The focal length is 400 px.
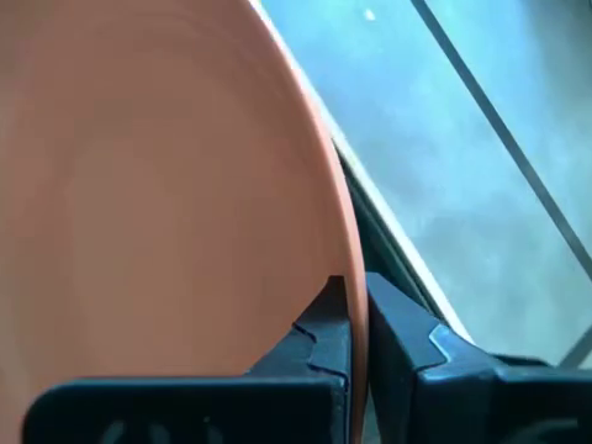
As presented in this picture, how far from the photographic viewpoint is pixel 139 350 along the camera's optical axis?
16.7 cm

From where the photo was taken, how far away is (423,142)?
1549 mm

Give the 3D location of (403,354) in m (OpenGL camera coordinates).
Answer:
(0.018, -0.022, -0.065)

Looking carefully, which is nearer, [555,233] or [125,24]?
[125,24]

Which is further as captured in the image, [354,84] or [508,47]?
[508,47]

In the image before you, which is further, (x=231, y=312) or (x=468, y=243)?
(x=468, y=243)

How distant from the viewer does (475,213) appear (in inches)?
60.53

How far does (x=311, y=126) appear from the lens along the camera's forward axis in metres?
0.082

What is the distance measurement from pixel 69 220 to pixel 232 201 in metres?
0.092

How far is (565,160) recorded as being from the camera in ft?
5.841

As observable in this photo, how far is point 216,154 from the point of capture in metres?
0.135

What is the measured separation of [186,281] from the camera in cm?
15.4

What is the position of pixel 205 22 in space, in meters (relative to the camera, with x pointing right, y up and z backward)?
(-0.027, 0.059, -0.120)

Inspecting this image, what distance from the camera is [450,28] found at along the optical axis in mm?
1751

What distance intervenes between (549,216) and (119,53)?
75.13 inches

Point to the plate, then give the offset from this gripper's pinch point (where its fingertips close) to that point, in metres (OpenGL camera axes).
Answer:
(138, 196), offset (-0.078, 0.029, -0.052)

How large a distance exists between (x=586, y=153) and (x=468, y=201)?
0.815 m

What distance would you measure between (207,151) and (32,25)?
9.4 centimetres
